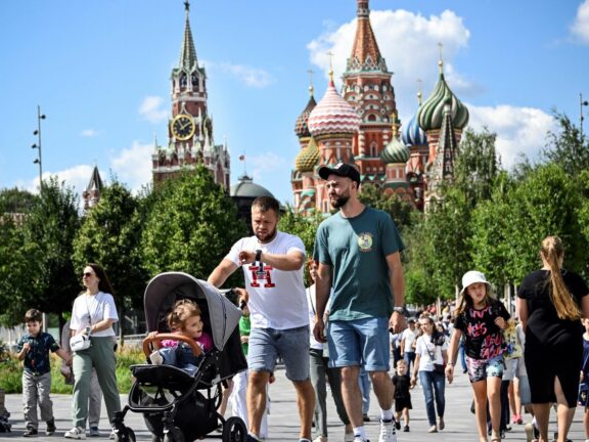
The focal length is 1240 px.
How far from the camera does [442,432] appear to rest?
15.3 metres

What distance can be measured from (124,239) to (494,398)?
56656 millimetres

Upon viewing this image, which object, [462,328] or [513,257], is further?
[513,257]

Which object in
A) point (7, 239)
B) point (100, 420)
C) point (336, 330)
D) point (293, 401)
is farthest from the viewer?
point (7, 239)

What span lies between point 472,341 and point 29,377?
563 centimetres

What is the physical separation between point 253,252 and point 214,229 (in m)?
53.8

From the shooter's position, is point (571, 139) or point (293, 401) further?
point (571, 139)

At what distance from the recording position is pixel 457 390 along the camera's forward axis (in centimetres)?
2614

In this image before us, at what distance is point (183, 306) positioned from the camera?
401 inches

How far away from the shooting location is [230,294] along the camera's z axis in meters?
11.7

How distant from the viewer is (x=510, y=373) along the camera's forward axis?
1504 cm

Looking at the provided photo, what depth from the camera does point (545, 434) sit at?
10879mm

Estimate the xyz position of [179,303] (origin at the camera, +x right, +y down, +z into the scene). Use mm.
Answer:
(-951, 680, 10262)

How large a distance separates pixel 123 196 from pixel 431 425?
53.7m

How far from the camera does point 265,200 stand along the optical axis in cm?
1061

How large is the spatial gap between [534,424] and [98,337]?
4.78 meters

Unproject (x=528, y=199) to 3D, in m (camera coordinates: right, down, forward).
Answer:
(9.81, -0.92, 52.31)

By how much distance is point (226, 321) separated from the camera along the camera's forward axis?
10.0m

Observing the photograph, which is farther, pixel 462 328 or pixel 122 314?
pixel 122 314

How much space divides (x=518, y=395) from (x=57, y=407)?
27.3 ft

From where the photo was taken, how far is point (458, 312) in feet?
37.7

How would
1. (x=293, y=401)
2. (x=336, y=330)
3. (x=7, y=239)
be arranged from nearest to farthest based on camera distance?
(x=336, y=330) < (x=293, y=401) < (x=7, y=239)

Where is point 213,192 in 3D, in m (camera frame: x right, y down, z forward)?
(-4.28, -1.48, 65.45)
